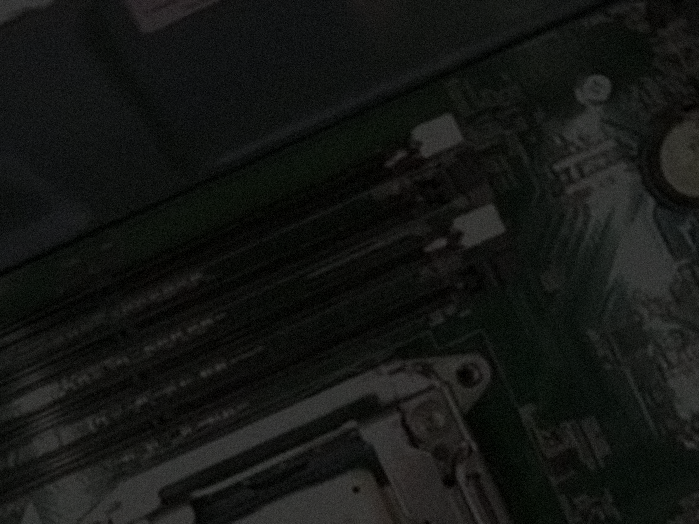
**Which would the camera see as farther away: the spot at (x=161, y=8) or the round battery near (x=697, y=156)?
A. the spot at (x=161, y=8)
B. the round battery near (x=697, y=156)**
B.

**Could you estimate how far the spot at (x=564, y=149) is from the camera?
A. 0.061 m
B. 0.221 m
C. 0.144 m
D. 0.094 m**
B.

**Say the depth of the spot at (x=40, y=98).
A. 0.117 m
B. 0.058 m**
A.

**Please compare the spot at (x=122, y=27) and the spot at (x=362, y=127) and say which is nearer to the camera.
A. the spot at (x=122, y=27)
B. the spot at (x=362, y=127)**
A.

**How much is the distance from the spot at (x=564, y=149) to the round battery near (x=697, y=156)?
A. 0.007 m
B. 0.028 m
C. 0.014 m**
B.

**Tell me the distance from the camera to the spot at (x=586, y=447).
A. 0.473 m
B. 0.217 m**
B.

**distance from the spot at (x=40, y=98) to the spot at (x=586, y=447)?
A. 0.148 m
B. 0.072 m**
A.

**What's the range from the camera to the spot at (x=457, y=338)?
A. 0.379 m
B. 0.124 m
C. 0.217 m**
C.

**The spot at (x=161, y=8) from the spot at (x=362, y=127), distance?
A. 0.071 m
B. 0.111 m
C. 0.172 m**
B.

